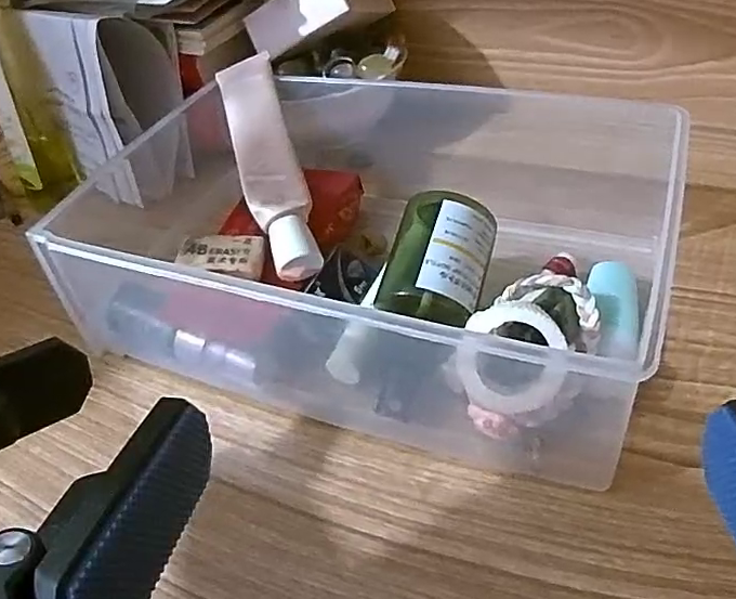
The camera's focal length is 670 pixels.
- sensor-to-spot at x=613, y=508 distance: 216 millimetres
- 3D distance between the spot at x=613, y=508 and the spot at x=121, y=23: 354 millimetres
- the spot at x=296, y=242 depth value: 292 millimetres
